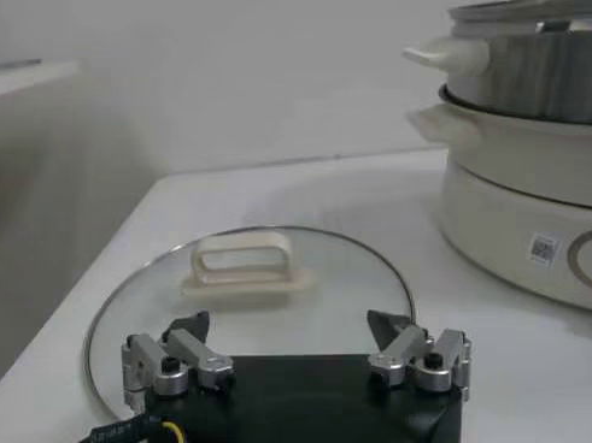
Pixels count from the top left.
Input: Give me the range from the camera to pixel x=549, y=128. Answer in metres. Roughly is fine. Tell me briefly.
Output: In this image, the depth of pixel x=549, y=128 is roughly 0.27 metres.
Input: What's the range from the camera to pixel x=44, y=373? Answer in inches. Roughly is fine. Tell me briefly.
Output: In camera coordinates, pixel x=44, y=373 has a depth of 12 inches.
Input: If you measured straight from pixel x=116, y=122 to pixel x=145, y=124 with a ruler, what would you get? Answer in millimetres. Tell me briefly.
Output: Pixel x=145, y=124 lies at a distance from pixel x=116, y=122 of about 50 millimetres.
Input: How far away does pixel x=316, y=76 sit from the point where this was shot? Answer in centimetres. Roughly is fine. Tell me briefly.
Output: Pixel x=316, y=76 has a depth from the camera of 64 centimetres.
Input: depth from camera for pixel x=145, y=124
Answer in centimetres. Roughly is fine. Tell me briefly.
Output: Along the camera's viewing axis, pixel x=145, y=124 is 66 centimetres out.
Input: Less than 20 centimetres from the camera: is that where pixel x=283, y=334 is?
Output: No.
